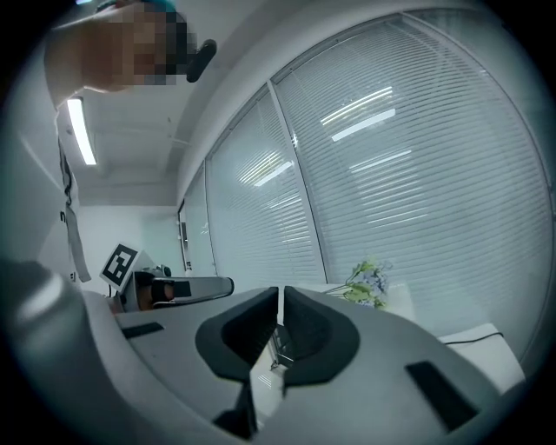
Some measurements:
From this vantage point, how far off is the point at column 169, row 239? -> Roughly 2.46 metres
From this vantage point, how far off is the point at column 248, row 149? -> Roughly 0.87 metres
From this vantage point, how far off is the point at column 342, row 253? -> Roughly 0.47 metres
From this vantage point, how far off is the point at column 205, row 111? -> Roughly 1.70 metres
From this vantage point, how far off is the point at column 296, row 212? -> Roughly 0.61 metres
